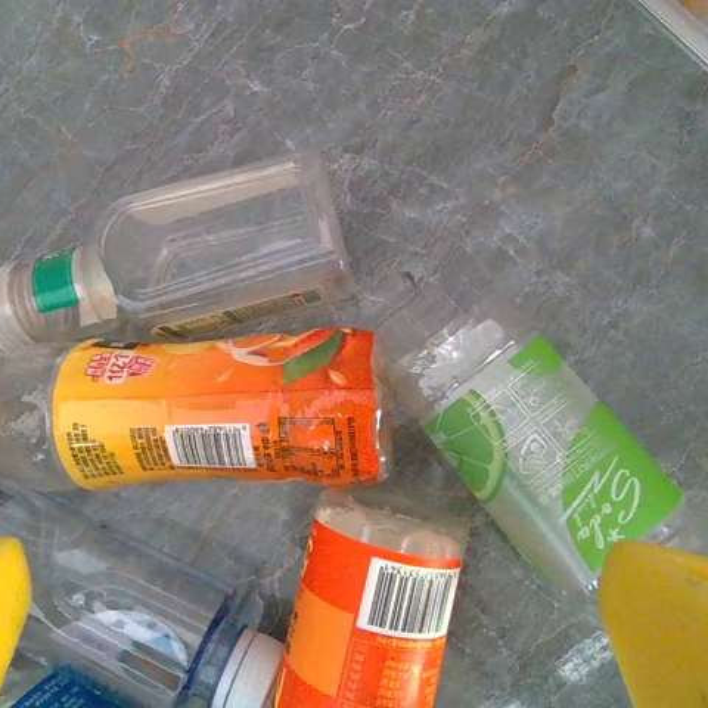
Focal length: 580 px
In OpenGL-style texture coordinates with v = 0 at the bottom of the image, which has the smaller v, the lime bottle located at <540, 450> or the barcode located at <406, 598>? the barcode
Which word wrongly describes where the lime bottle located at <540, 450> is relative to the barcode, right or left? left
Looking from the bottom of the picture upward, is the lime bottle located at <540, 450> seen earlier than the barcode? no
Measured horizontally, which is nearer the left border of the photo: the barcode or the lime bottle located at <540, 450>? the barcode
